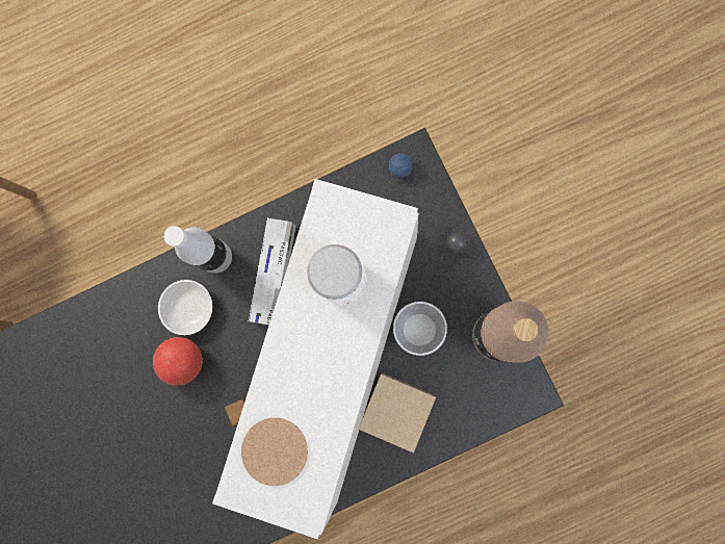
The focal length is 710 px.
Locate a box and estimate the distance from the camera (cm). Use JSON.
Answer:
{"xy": [397, 412], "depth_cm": 117.0}

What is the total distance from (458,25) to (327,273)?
1332 millimetres

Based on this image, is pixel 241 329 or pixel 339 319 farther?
pixel 241 329

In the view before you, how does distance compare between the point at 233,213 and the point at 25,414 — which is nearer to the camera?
the point at 25,414

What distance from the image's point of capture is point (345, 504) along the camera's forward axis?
1224 mm

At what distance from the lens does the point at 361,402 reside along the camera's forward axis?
40.30 inches

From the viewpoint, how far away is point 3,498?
1.265m

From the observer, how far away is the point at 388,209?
105.3 centimetres

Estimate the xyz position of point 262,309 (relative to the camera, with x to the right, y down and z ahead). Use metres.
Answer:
(-0.174, 0.065, 1.233)

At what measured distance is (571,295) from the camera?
1.914 metres

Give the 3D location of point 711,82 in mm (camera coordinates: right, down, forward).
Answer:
(963, -521, 1955)

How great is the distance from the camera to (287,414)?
1.029 meters

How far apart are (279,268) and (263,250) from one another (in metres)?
0.044

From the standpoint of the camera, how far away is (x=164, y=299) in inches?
49.87

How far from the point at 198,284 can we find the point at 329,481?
0.443m

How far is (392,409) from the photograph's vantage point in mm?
1171

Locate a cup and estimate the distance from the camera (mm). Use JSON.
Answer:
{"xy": [420, 328], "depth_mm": 1246}

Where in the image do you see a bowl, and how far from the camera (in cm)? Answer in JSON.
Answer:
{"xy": [185, 307], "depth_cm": 127.8}

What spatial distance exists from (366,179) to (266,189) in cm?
77.3

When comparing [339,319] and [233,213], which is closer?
[339,319]
